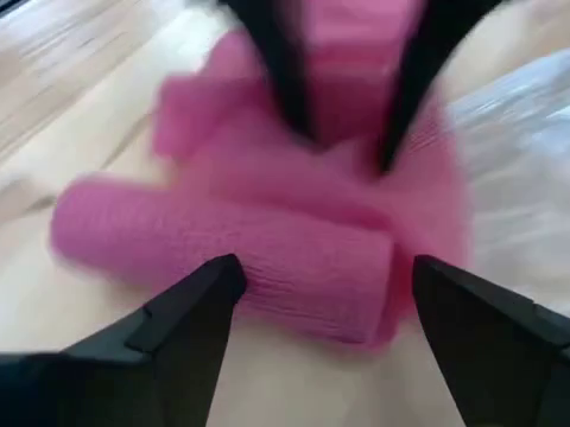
Ranking the point at (344,381) and the point at (171,297) by depth, the farther comes out as the point at (344,381).
In this image, the depth of the point at (46,349) is roughly 13 centimetres.
The range from the camera to the point at (507,204) is 15 centimetres.
The estimated depth of the point at (97,247) from the camera is 12 centimetres.
From the viewpoint of this photo, the point at (450,176) is 15 centimetres away.
From the viewpoint of this photo, the point at (558,65) is 20 centimetres away.
